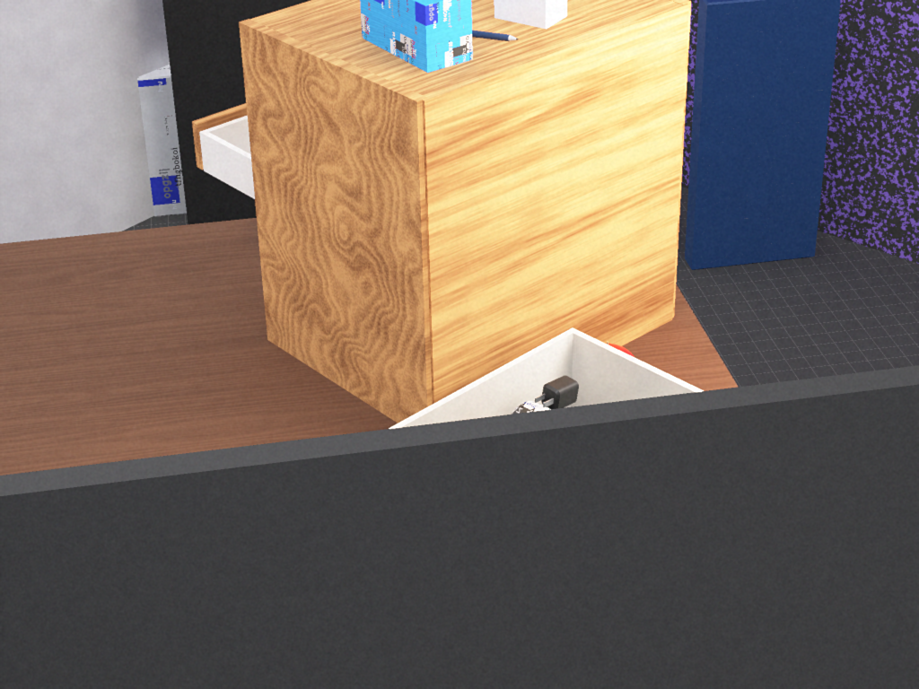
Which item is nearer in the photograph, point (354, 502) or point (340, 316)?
point (354, 502)

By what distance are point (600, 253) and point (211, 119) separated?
20.97 inches

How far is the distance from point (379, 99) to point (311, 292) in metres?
0.333

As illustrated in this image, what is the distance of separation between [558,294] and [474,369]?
0.144 metres

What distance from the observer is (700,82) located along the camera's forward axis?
401.0 centimetres

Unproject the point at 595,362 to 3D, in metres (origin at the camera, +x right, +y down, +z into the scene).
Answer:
(0.155, 0.021, 1.956)

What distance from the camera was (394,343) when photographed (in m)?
1.970

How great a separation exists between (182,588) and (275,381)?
44.15 inches

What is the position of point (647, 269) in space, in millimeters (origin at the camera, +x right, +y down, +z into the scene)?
(235, -94, 2142)

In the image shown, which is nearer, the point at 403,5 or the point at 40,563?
the point at 40,563

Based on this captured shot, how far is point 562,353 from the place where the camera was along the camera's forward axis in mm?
1965

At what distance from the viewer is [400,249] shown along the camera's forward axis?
1.891 m

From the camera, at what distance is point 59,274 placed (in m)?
2.356

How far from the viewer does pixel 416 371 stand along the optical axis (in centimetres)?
195.6

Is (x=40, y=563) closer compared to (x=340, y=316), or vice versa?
(x=40, y=563)

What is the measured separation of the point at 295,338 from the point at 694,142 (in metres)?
2.169

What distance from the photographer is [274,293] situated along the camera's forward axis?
2140mm

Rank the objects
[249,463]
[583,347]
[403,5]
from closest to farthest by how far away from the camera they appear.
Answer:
[249,463] < [403,5] < [583,347]

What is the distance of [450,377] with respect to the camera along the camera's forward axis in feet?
6.452

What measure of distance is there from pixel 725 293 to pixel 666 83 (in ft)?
7.138

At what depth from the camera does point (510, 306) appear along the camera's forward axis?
199.0cm

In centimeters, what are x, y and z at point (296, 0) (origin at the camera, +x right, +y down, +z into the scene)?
(-39.4, -83.2, 414.5)

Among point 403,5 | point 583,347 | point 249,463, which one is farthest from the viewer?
point 583,347
